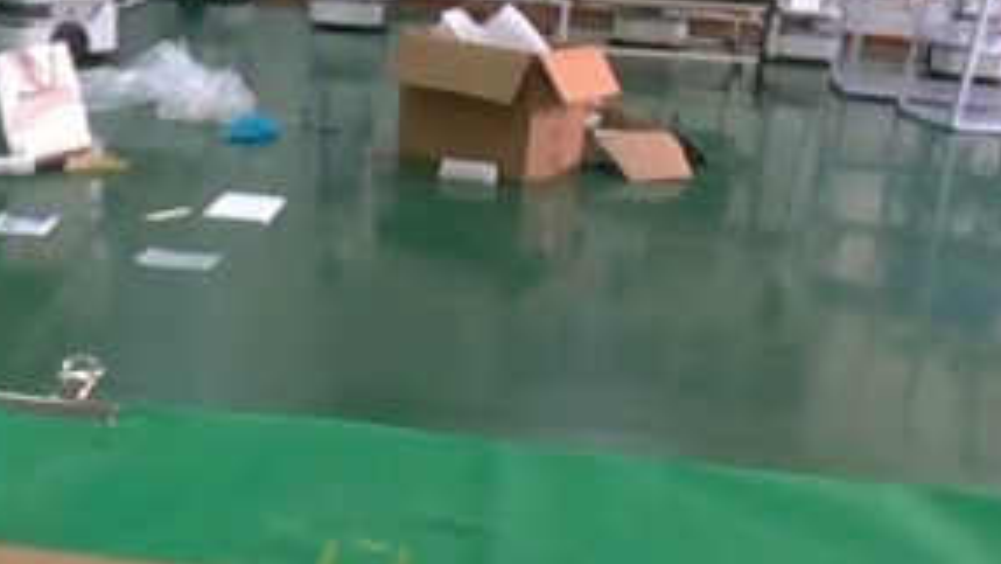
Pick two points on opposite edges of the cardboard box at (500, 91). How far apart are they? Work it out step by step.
Actual size ≈ 32.4 cm
Edges: (493, 161), (505, 50)
Size in the image = √((505 − 493)² + (161 − 50)²) = 112 px
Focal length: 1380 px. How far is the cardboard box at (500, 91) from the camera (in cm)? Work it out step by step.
Depth = focal length × actual size ÷ size in the image = 1380 × 32.4 ÷ 112 = 399.2 cm
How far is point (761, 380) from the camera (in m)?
2.951
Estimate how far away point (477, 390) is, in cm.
280.6
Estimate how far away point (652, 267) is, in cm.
353.8
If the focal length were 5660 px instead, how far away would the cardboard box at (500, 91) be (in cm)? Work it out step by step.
Depth = focal length × actual size ÷ size in the image = 5660 × 32.4 ÷ 112 = 1637.4 cm
